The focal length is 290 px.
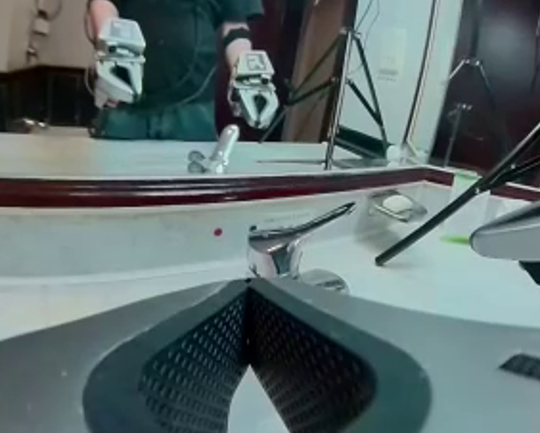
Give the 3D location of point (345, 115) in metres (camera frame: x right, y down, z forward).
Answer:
(0.318, -0.402, 1.122)

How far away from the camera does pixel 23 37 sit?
1.134 meters

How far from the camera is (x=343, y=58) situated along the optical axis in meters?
0.666

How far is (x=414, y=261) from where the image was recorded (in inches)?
20.19

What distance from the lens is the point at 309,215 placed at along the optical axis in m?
0.462

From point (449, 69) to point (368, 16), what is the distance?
40.1 cm

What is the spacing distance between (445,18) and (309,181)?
797 mm

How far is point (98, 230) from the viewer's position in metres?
0.302

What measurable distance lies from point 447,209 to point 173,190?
1.297ft

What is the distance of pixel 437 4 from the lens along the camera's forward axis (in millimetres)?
694

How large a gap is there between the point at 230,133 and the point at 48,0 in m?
2.006

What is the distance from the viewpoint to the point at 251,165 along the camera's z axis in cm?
79.9

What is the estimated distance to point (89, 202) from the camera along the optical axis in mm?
276

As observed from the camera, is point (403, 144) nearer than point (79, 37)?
Yes

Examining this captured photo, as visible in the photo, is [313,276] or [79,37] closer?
[313,276]

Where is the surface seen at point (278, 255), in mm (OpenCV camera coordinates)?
(9, 40, 301)

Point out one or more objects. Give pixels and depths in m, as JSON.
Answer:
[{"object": "faucet", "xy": [284, 246], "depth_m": 0.302}]

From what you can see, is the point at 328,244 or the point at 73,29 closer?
the point at 328,244
